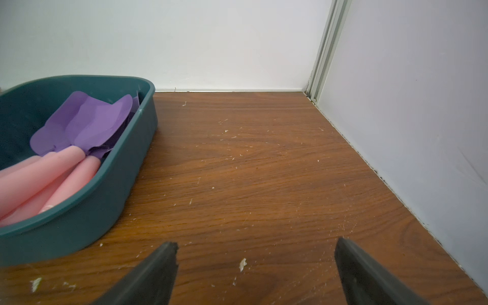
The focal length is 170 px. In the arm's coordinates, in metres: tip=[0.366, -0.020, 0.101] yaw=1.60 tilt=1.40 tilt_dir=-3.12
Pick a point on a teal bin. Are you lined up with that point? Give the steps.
Teal bin: at (58, 232)
Where the gripper would land, going straight down: (246, 302)
Gap right in the image ≈ -0.150 m
Gap up in the image ≈ 0.025 m
Image right, in the arm's axes = (cos(yaw), sin(yaw)) = (cos(1.60), sin(1.60)) = (-0.029, 1.000)
Image up, in the arm's axes = (-sin(yaw), cos(yaw)) = (-1.000, -0.029)
Move = gap right · image right + gap up · image up = -0.150 · (-0.029, 1.000) + 0.025 · (-1.000, -0.029) = (-0.021, -0.151) m
Target = tip + move = (0.366, -0.020) + (-0.021, -0.151) = (0.345, -0.171) m
Length of the move = √((-0.021)² + (-0.151)²) = 0.152 m
Lined up (within 0.02 m)? 0.152 ≥ 0.02, so no
